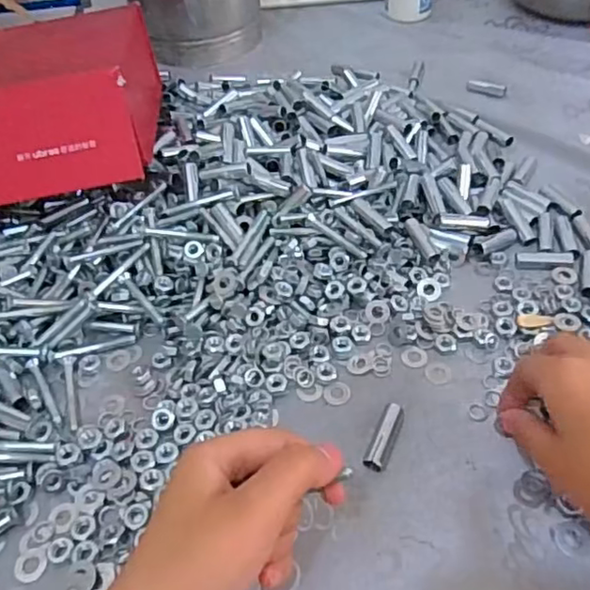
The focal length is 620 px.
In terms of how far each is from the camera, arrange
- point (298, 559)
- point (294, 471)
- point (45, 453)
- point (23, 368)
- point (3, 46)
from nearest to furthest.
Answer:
1. point (294, 471)
2. point (298, 559)
3. point (45, 453)
4. point (23, 368)
5. point (3, 46)

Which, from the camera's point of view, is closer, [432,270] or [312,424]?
[312,424]

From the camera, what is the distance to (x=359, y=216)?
1.530ft

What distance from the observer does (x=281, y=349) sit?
15.87 inches

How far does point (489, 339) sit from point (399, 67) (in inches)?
15.15

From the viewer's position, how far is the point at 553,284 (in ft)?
1.401

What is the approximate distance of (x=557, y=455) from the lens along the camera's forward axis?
29.4 centimetres

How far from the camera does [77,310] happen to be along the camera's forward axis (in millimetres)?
437

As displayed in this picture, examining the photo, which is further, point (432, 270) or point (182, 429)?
point (432, 270)

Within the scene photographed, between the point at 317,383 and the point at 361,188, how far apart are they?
0.577ft

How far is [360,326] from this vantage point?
1.362 feet

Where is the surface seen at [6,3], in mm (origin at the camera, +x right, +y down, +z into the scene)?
(-312, -315, 654)

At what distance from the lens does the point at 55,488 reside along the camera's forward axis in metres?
0.355

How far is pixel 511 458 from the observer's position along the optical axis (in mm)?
348

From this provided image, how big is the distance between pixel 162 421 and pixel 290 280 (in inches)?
5.03

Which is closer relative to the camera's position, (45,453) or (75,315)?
(45,453)

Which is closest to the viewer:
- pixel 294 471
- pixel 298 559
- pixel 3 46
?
pixel 294 471

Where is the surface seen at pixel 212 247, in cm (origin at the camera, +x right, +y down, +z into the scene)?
(-5.9, -3.5, 44.7)

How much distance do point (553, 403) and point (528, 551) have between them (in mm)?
81

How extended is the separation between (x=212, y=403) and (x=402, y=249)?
0.576ft

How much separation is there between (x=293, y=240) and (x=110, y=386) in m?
0.162

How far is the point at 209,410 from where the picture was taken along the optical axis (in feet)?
1.243

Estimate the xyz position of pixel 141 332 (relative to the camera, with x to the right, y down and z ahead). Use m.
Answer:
(-0.105, 0.025, 0.428)
